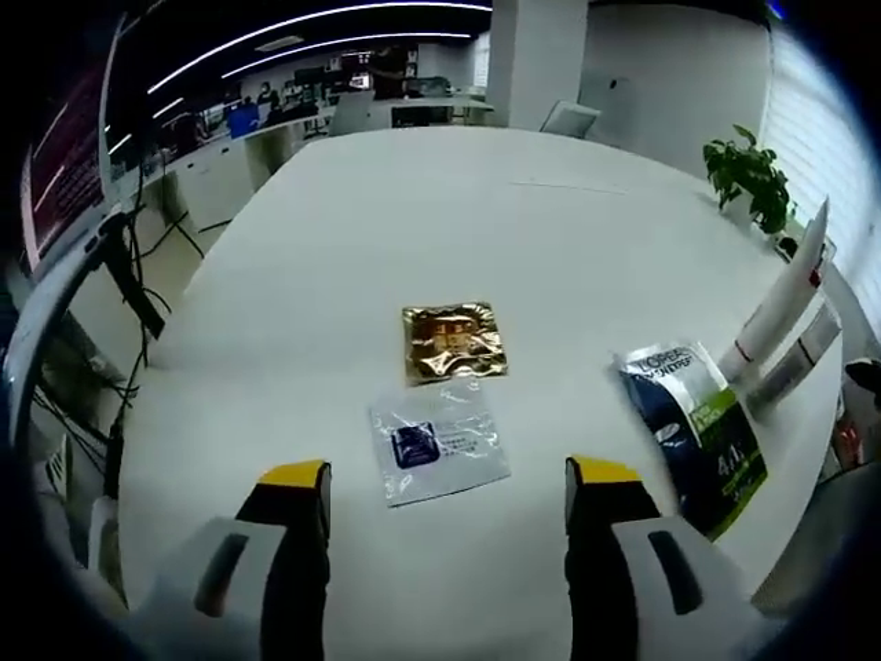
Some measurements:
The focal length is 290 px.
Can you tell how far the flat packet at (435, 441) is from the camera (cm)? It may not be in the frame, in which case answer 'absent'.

I'd say 14.9 cm.

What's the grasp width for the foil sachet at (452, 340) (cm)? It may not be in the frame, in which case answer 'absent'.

Somewhere near 6.4 cm.

